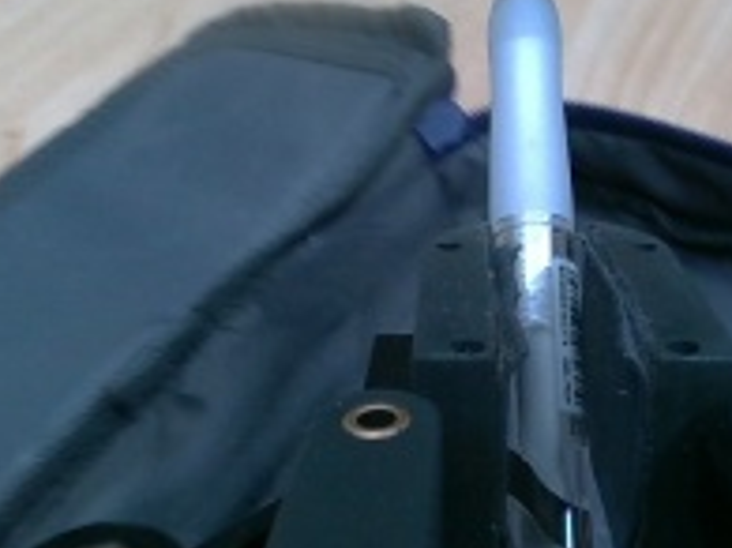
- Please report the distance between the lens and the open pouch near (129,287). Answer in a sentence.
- The open pouch near (129,287) sits 0.175 m from the camera.
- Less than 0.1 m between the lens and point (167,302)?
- nope
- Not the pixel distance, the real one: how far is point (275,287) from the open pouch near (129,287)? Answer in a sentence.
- distance from point (275,287) to the open pouch near (129,287) is roughly 0.030 m
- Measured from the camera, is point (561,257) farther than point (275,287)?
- nope
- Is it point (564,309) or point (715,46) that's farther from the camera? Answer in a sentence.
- Of point (564,309) and point (715,46), the one sitting further away is point (715,46).
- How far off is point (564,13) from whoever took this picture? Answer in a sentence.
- From the lens, point (564,13) is about 0.280 m away.
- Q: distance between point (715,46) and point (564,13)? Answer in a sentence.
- The vector from point (715,46) to point (564,13) has a length of 0.053 m.
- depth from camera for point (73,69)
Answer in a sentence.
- The z-distance from the camera to point (73,69) is 0.266 m.
